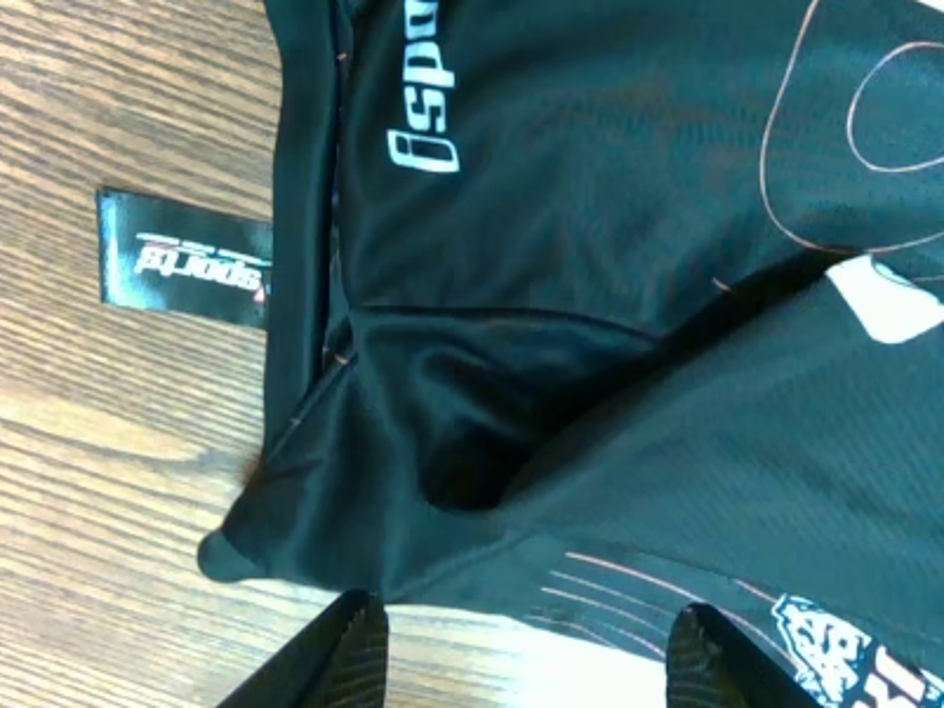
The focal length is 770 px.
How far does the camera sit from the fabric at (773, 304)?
Roughly 16.8 cm
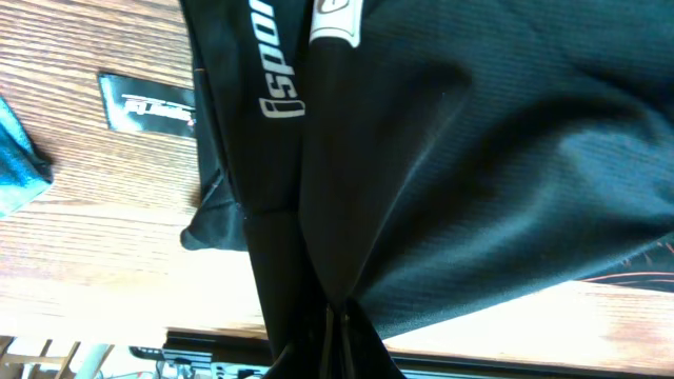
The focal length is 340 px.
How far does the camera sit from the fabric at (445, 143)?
Roughly 17.8 cm
